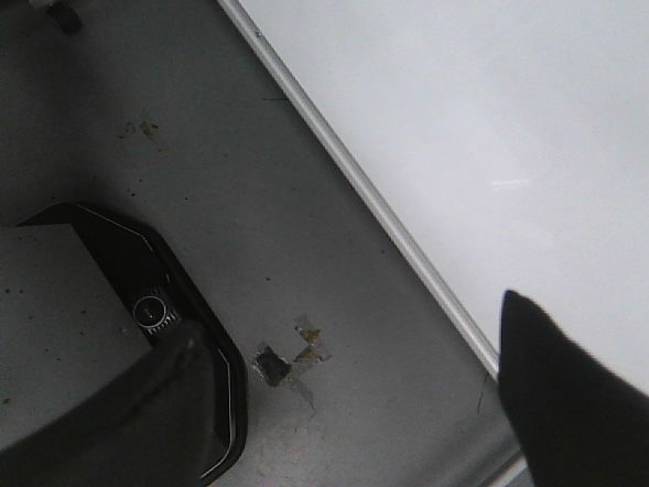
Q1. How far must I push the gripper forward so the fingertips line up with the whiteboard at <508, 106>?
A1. Around 9.2 in.

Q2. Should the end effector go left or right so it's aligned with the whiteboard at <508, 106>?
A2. Right.

